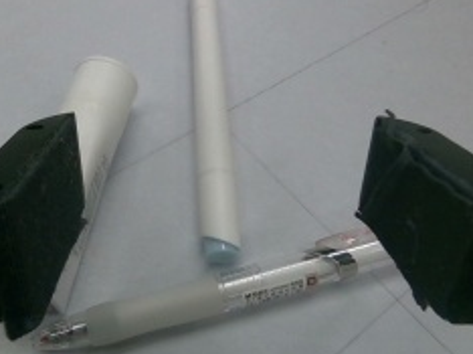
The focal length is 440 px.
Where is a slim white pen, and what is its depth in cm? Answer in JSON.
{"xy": [346, 251], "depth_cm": 13.5}
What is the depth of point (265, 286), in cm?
13.0
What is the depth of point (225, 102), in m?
0.178
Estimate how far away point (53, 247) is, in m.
0.092
